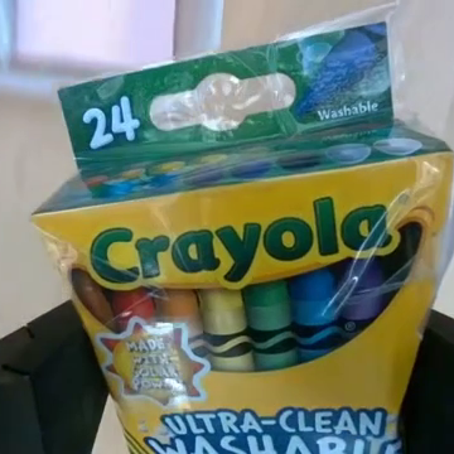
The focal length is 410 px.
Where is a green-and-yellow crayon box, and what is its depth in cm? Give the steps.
Position in the image: (246, 227)
Edges: (46, 238), (452, 238)
Span in the image = 452 - 46 = 406 px
Actual span ≈ 7.2 cm
Depth = focal length * actual span / span in the image = 410 * 7.2 / 406 = 7.3 cm
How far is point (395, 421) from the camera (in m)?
0.078
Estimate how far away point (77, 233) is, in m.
0.072
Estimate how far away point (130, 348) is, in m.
0.079
